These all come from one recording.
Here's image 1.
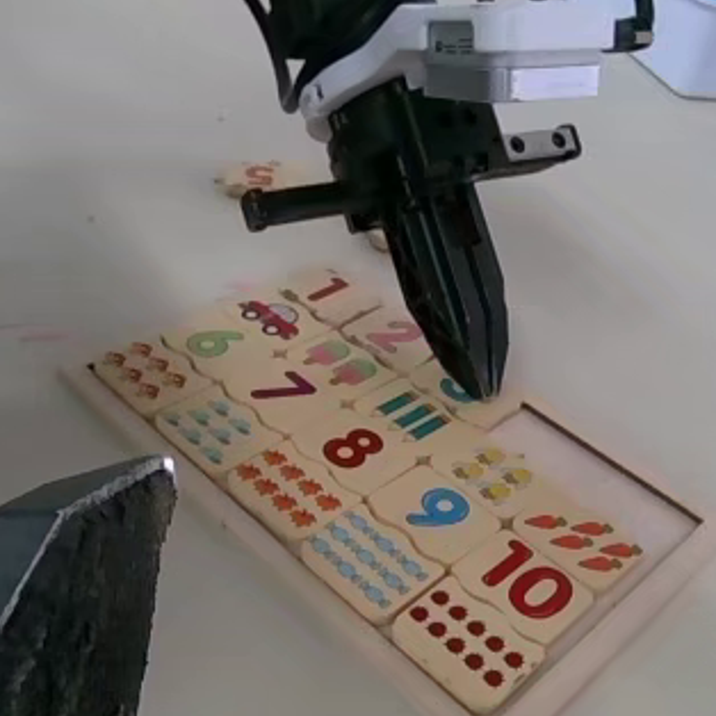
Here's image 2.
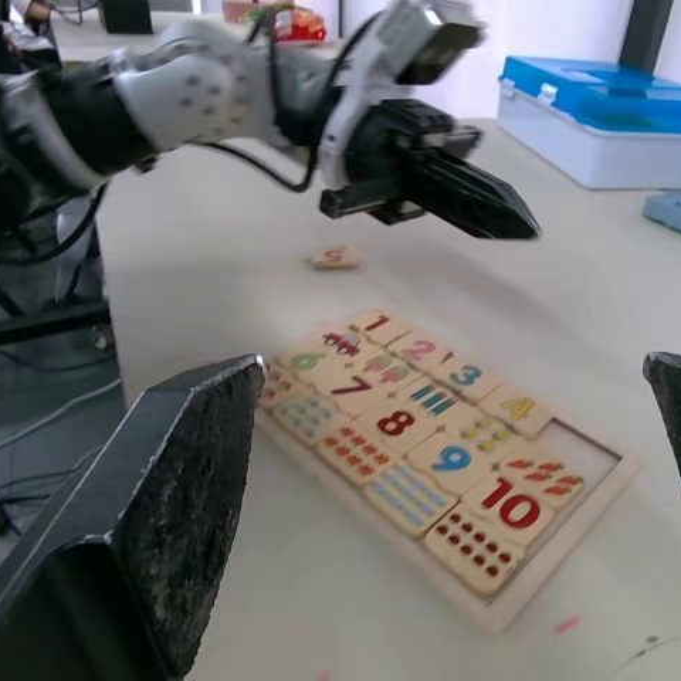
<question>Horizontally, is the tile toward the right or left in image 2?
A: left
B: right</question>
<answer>B: right</answer>
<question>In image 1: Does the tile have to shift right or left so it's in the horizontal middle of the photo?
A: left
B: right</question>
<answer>A: left</answer>
